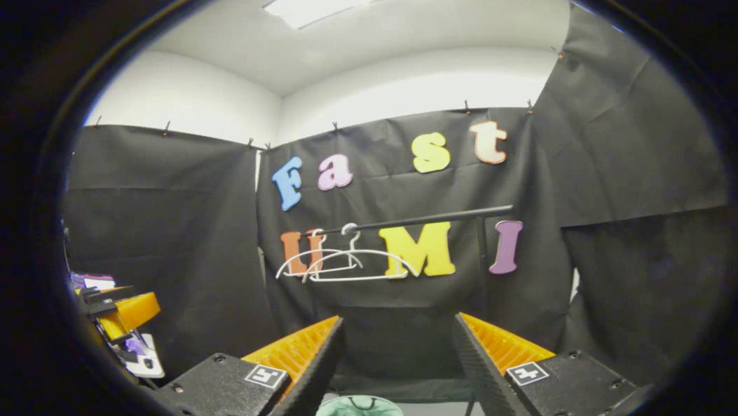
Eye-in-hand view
depth of point <361, 347>
(in cm)
Answer:
approximately 102.7 centimeters
Estimate how far from the lens point <331, 278> is. (in cm)
Answer:
approximately 114.8 centimeters
distance from camera to point <529, 132>? (in cm)
Answer:
approximately 92.5 centimeters
Guess how far point <447, 248> is from the lens. (in cm)
Answer:
approximately 98.8 centimeters
